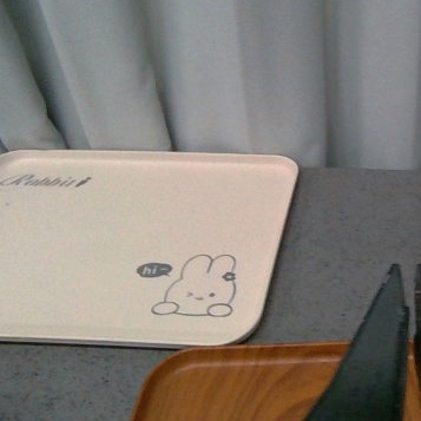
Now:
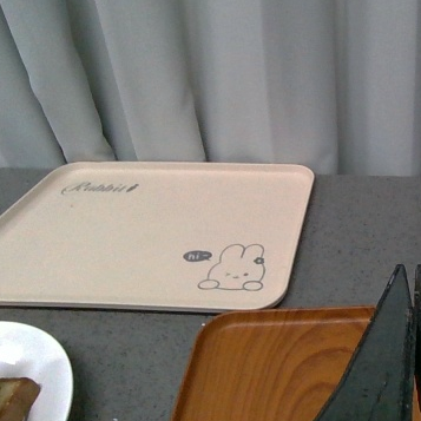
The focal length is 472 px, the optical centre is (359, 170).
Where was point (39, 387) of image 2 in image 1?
out of view
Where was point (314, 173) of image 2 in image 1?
[298, 166]
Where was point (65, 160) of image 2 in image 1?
[4, 148]
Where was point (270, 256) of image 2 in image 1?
[243, 270]
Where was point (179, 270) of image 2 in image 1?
[131, 289]
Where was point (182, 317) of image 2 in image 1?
[129, 353]
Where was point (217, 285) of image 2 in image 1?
[176, 310]
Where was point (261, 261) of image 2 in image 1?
[231, 277]
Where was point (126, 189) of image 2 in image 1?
[76, 183]
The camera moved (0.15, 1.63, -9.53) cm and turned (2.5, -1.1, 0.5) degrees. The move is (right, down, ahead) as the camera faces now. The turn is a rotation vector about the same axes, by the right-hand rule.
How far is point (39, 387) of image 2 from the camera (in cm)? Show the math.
In image 1: out of view, so can't triangulate
Depth by eye ≈ 36.0 cm
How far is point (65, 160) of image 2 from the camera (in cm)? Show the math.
In image 1: (4, 148)
Lens distortion: too large to triangulate
Depth by eye ≈ 68.9 cm
